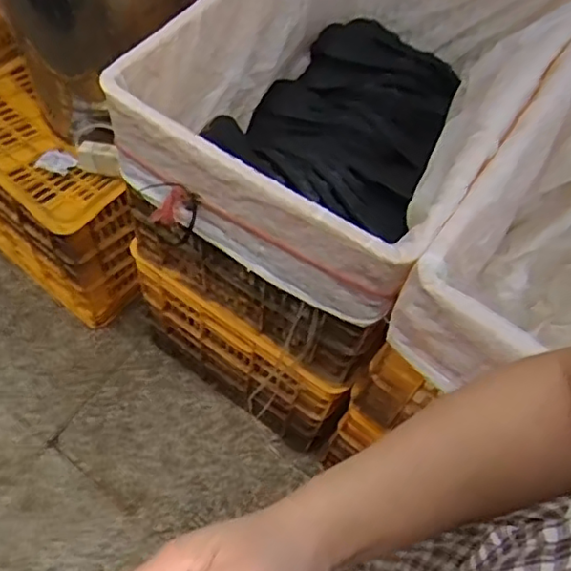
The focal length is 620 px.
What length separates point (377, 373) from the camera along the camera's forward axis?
90.8cm

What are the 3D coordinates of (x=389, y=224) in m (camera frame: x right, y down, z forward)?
(0.155, -0.092, 0.955)

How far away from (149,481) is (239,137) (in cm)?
75.6

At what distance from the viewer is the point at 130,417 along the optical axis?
1.36 meters

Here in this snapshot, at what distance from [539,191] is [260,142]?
0.44 m

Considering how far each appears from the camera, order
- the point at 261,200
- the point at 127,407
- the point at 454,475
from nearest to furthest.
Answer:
the point at 454,475 → the point at 261,200 → the point at 127,407

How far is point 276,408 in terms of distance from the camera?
49.71 inches

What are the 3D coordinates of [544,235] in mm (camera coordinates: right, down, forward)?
(422, -83, 1063)

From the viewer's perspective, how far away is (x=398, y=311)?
755 millimetres

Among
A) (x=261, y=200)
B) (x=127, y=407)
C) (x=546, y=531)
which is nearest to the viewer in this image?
(x=546, y=531)

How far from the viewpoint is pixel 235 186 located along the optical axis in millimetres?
746

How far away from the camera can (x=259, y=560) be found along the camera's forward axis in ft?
0.94

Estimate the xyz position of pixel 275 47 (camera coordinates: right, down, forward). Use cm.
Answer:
(-1.8, -42.4, 109.7)

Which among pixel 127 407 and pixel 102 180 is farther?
pixel 127 407

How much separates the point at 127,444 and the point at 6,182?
0.60 m

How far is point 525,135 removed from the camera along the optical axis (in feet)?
2.75

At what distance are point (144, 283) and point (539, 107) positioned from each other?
2.455 ft

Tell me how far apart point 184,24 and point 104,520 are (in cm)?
94.6

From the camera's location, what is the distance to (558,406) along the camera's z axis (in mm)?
369

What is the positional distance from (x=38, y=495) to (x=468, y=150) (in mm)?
1064

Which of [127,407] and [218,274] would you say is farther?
[127,407]

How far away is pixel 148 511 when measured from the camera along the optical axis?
131.0cm

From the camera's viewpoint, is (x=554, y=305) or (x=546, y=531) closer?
(x=546, y=531)
